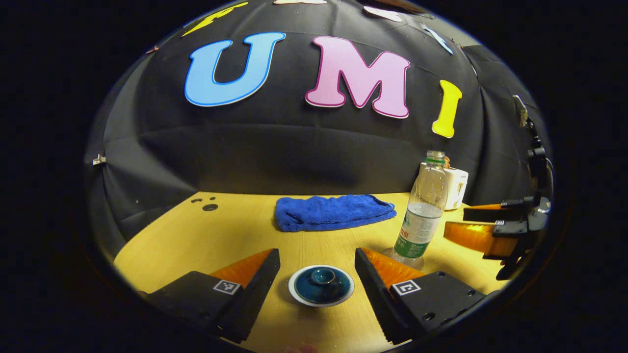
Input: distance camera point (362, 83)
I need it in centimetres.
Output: about 38.0 centimetres
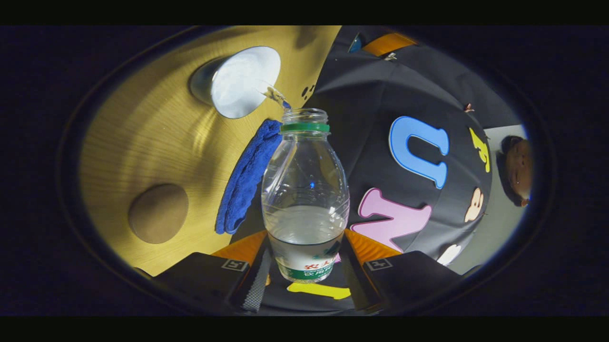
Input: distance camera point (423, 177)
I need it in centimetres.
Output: about 37.1 centimetres
